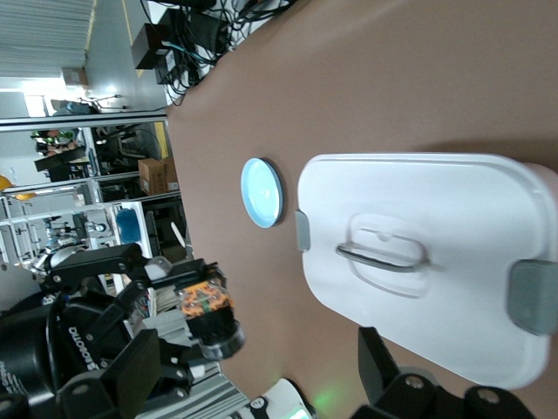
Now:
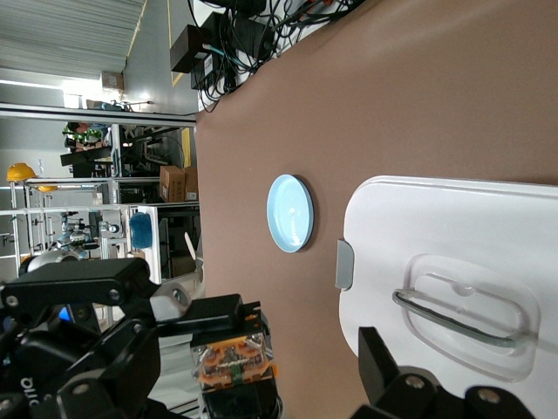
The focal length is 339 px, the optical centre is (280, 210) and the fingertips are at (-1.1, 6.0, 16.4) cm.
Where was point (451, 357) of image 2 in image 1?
[383, 289]
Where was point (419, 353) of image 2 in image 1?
[364, 291]
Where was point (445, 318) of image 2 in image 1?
[370, 259]
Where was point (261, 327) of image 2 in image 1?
[217, 276]
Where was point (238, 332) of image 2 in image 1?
[202, 280]
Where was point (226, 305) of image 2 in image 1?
[194, 265]
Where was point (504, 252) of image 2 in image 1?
[406, 205]
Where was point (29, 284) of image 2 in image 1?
[66, 266]
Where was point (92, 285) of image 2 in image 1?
[106, 262]
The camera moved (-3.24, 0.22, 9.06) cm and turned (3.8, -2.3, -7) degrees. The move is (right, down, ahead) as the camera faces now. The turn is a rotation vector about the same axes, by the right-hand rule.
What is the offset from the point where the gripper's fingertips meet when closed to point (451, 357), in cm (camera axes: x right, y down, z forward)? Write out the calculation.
In image 1: (383, 289)
Lens distortion: small
With the camera's turn undone = (383, 289) rotated by (-3.8, 2.3, 7) degrees = (388, 328)
Disparity in x = 388 - 451 = -63 px
Pixels from centre = 388 - 280 = 108 px
Depth = (focal length × move right - pixels from centre × move ahead) / disparity = (339 × (-3.24) - 108 × 9.06) / (-63) = (-1098.36 - 978.48) / (-63) = -2076.84 / (-63) = 33.0 cm
Right of the camera ≈ 16.8 cm
Down from the camera ≈ 14.5 cm
From the fingertips = (right, down, depth) - fingertips = (16.8, 14.5, 33.0) - (-1.1, 6.0, 16.4) = (17.9, 8.5, 16.6) cm
Between the fingers? no
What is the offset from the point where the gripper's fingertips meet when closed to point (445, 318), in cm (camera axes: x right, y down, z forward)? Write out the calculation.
In image 1: (370, 259)
Lens distortion: small
With the camera's turn undone = (370, 259) rotated by (-3.8, 2.3, 7) degrees = (378, 295)
Disparity in x = 378 - 445 = -67 px
Pixels from centre = 378 - 280 = 98 px
Depth = (focal length × move right - pixels from centre × move ahead) / disparity = (339 × (-3.24) - 98 × 9.06) / (-67) = (-1098.36 - 887.88) / (-67) = -1986.24 / (-67) = 29.6 cm
Right of the camera = (x - centre x) × depth / focal length = (445 - 280) × 29.6 / 339 = 14.4 cm
Down from the camera = (y - centre y) × depth / focal length = (318 - 210) × 29.6 / 339 = 9.4 cm
From the fingertips = (right, down, depth) - fingertips = (14.4, 9.4, 29.6) - (-1.1, 6.0, 16.4) = (15.5, 3.4, 13.2) cm
Between the fingers? no
